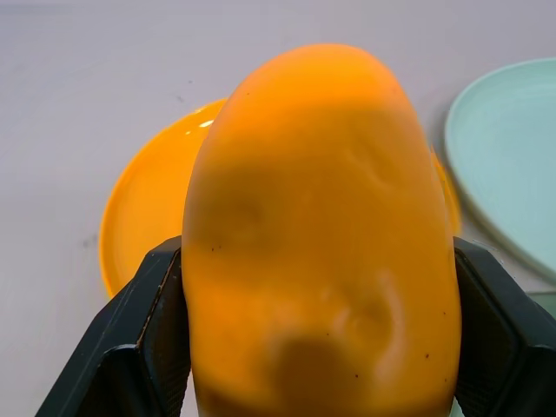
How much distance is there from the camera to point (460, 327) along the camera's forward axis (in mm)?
66

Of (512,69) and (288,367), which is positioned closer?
(288,367)

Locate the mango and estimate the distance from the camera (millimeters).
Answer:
(321, 252), 63 millimeters

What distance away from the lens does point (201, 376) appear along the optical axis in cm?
6.4

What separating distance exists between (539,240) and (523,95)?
4.73 inches

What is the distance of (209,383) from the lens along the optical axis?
0.064m

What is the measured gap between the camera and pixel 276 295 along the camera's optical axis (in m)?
0.063

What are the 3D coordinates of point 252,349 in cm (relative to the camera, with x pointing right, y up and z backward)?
(-0.5, -2.5, -6.2)

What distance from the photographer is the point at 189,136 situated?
24.4 cm

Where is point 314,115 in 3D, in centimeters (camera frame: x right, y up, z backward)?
(0.7, 1.9, -6.9)

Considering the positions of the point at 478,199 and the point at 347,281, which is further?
the point at 478,199

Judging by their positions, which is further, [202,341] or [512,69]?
[512,69]

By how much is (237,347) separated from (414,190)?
4.5 cm

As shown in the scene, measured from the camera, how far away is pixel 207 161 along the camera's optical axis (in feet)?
0.243

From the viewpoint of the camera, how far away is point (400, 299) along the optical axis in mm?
61

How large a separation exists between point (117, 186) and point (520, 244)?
244 millimetres

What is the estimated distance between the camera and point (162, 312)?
0.063 meters

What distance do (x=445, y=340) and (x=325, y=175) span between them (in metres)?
0.038
